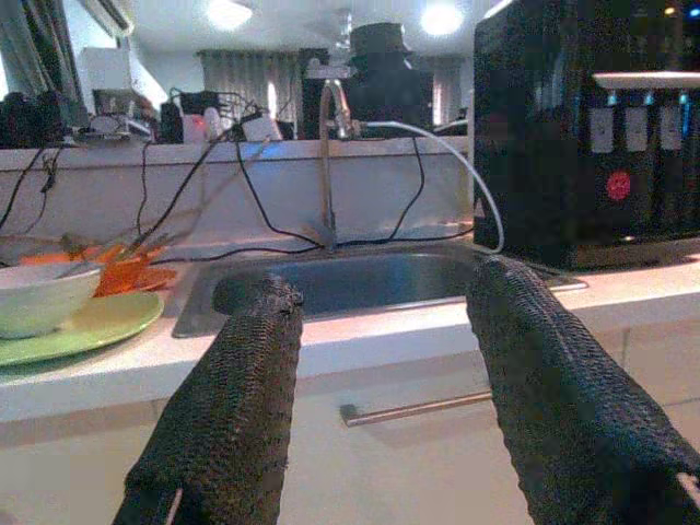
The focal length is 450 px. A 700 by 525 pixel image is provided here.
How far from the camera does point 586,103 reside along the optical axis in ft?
2.167

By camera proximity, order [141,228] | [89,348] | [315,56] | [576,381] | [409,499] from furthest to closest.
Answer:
[315,56] > [141,228] > [409,499] > [89,348] > [576,381]

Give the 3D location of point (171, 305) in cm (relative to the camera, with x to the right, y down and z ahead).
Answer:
(-24.5, 6.2, 60.2)

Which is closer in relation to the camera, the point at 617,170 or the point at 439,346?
the point at 439,346

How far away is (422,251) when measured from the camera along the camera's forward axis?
2.884ft

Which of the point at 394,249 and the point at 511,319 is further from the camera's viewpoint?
the point at 394,249

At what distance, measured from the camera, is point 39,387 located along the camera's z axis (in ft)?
1.264

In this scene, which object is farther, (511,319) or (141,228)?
(141,228)

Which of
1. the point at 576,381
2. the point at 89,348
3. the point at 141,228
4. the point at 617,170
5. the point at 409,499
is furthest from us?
the point at 141,228

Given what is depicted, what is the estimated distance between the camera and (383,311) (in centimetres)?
52.6

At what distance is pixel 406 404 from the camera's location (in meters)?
0.489

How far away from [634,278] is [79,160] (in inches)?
37.49

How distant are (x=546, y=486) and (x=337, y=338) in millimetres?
392

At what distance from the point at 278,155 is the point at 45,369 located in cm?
60.4

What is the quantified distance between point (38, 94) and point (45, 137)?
0.146 m

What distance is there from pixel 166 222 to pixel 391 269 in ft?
1.505

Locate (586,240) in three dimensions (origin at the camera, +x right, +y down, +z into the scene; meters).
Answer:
(0.356, -0.030, 0.669)

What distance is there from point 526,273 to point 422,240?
924 mm

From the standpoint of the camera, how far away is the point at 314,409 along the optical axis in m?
0.464

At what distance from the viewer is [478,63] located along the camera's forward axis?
0.840m

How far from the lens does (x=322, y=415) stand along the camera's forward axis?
0.468 metres

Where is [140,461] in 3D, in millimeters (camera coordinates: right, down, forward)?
(-29, 28, 60)

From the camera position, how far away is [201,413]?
63 millimetres
